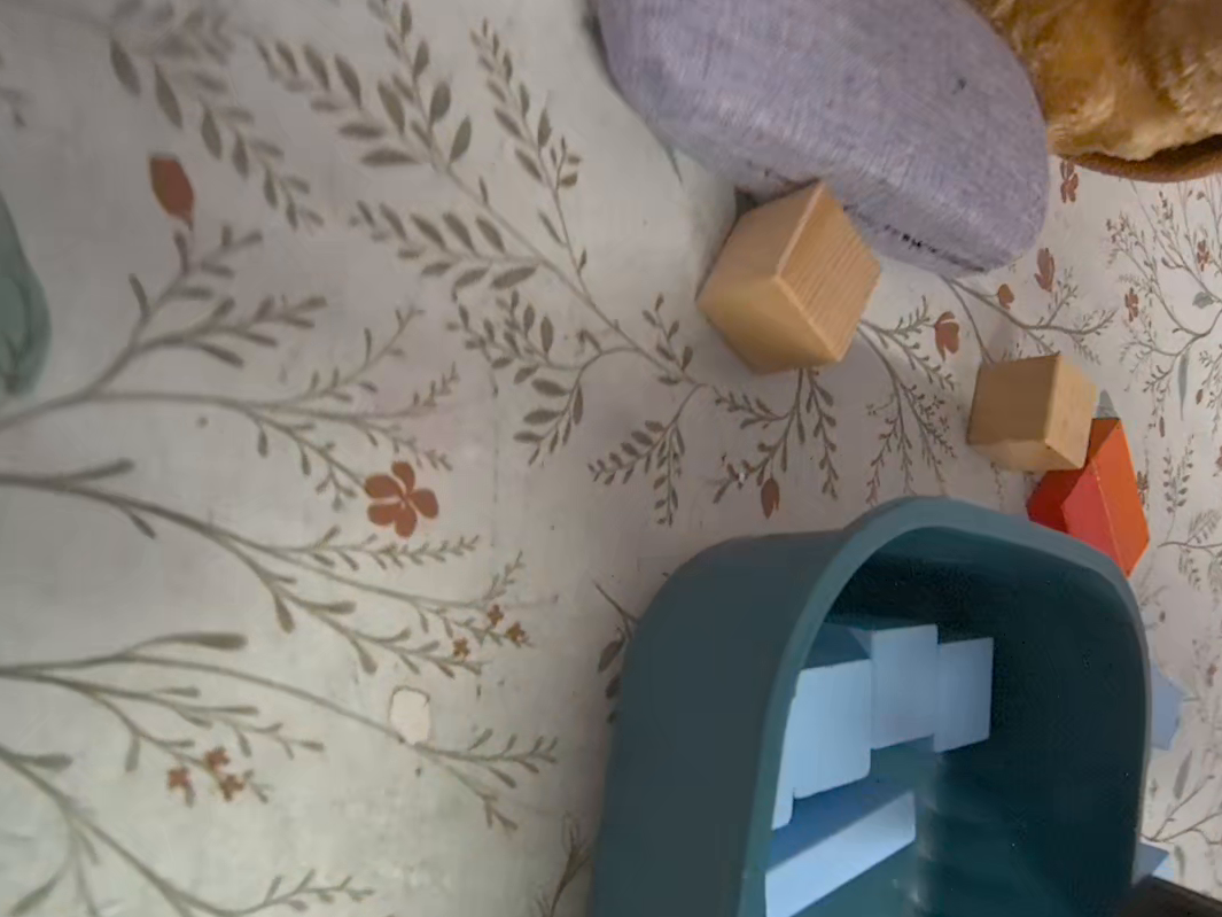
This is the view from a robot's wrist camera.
Q1. Is the tan cube @ (795, 273) narrow enough for a parallel gripper with a 0.08 metres stroke?
A1. Yes

Q2. what sideways direction should the tan cube @ (795, 273) move in to be centred in the image horizontally?
A2. Left

